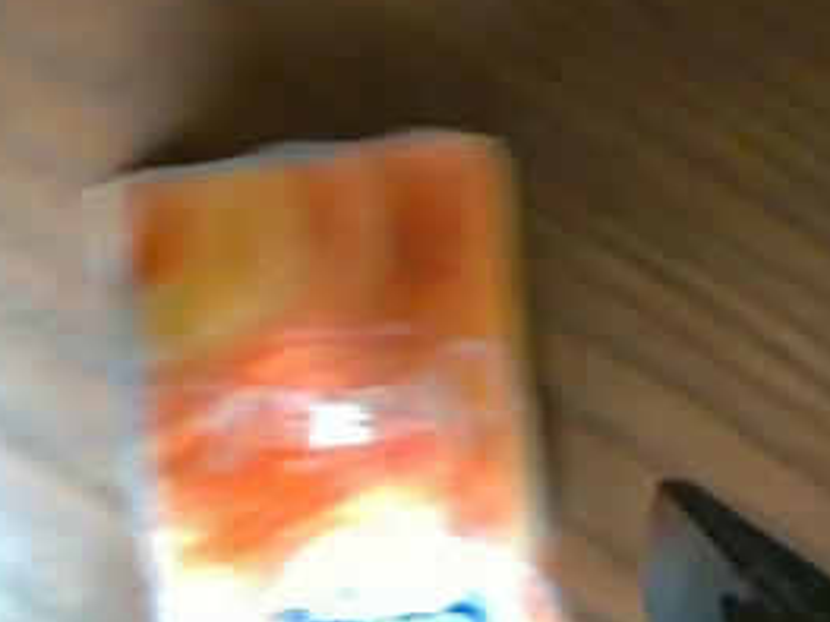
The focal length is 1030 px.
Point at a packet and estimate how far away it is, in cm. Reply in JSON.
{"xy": [307, 263], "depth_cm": 12.8}
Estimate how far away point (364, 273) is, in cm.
12.9
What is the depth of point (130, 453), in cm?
15.7
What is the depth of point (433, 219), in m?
0.131
